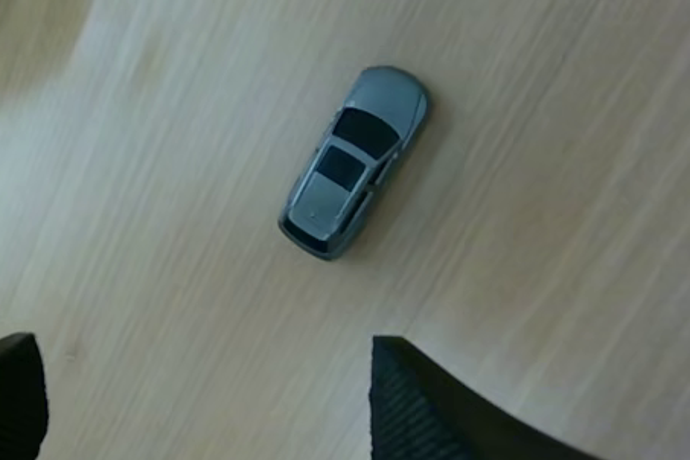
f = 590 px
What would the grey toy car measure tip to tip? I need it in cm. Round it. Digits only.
6
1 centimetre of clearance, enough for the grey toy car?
no
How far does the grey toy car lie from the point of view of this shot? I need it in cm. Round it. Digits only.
19
